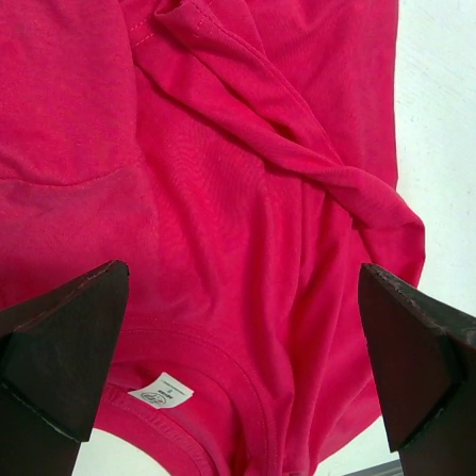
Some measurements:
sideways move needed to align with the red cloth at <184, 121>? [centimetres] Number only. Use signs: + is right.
-3.6
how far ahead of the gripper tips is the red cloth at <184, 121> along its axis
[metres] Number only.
0.112
